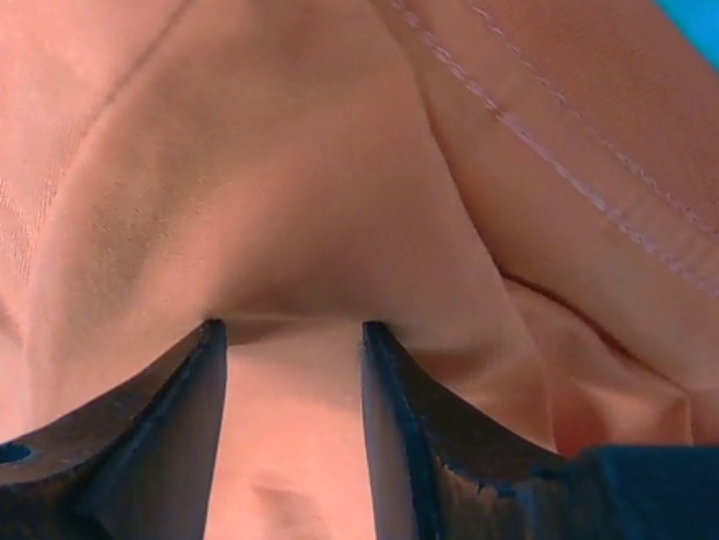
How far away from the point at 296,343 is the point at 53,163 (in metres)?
0.063

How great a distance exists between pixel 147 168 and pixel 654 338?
0.103m

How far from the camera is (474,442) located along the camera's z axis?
8.1 centimetres

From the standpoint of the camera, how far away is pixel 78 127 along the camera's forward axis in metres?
0.118

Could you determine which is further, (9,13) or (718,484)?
(9,13)

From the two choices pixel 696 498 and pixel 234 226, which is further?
pixel 234 226

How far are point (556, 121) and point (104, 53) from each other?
78mm

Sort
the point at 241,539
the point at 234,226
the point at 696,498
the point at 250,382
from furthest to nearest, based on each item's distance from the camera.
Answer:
the point at 241,539 → the point at 250,382 → the point at 234,226 → the point at 696,498

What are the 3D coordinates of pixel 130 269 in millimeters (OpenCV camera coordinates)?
(-48, 0, 133)

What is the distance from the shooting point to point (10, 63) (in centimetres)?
11.5

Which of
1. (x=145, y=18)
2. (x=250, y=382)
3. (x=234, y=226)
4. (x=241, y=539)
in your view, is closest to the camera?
(x=145, y=18)

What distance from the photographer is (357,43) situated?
10.3 cm

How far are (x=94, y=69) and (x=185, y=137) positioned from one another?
2.0cm

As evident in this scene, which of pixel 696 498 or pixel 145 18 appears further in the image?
pixel 145 18

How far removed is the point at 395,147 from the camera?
0.367 ft

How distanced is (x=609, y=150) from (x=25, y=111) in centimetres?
10.7

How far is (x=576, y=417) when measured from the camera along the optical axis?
14.3cm

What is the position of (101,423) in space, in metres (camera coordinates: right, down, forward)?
(-0.035, 0.021, 0.085)

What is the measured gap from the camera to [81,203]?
0.413 feet

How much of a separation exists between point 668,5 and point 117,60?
0.088m

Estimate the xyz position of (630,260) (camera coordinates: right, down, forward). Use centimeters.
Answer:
(4.9, -0.2, 11.9)

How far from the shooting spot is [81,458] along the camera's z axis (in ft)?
0.230

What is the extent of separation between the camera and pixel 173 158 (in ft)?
0.387
